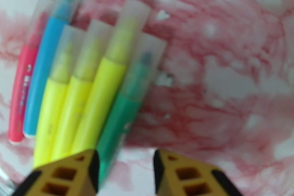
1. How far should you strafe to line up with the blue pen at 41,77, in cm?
Left: 6.0 centimetres.
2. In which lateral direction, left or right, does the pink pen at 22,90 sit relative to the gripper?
Left.
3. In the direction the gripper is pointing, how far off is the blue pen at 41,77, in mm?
37 millimetres.
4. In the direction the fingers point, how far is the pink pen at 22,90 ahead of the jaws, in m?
0.039 metres.
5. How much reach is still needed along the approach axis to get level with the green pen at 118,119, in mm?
18 millimetres.
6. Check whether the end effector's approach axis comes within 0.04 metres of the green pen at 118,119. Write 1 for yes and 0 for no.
1
